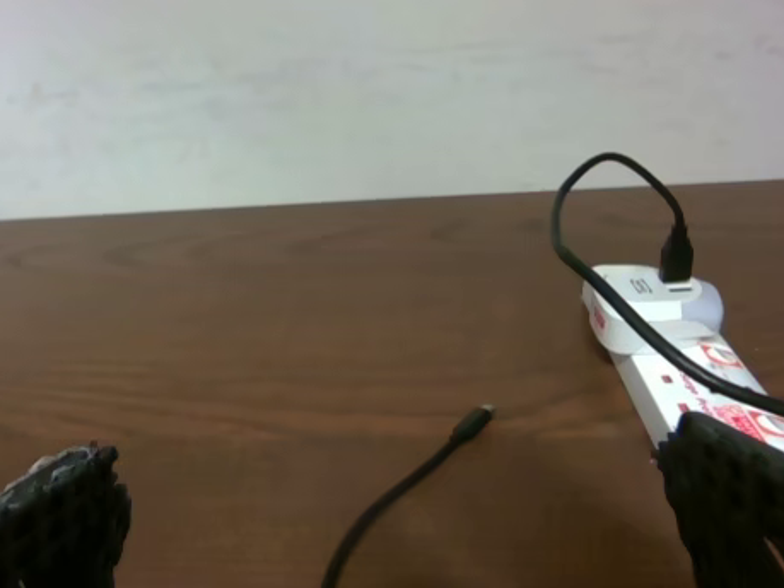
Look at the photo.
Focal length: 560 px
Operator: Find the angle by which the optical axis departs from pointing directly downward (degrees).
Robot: 57°
